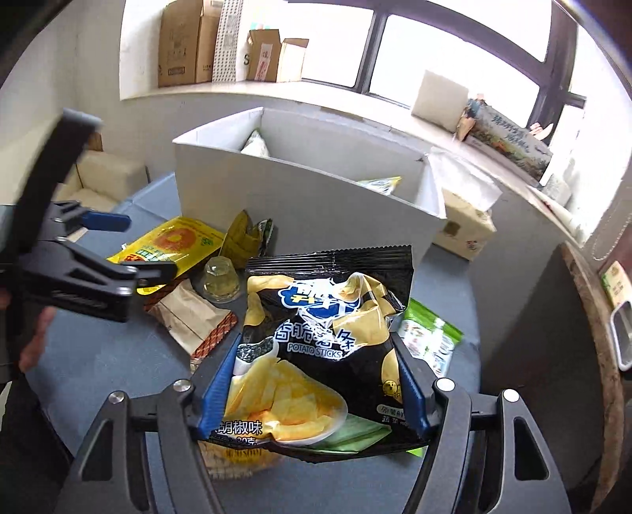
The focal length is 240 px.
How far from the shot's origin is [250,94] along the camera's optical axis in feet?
1.35

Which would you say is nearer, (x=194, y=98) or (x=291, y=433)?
(x=291, y=433)

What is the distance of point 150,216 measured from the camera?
29.5 cm

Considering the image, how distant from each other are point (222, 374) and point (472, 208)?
39.0 cm

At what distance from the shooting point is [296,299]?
119mm

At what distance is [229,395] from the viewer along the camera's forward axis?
83mm

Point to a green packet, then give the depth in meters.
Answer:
(431, 340), 0.220 meters

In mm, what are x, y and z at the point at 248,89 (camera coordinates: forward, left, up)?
(460, 155, 454)

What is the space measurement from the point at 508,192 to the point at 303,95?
1.617 ft

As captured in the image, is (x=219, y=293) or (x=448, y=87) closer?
(x=219, y=293)

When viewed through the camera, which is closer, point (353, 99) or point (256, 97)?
point (256, 97)

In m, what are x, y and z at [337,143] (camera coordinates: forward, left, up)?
(0.345, -0.041, 0.207)

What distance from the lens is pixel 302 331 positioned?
3.96 inches

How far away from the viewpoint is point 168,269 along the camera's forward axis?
0.526 ft

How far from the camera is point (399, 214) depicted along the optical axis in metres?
0.19

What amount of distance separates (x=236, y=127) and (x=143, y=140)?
23.10 inches

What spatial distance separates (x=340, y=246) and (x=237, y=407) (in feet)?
0.59

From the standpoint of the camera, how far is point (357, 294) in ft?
0.39
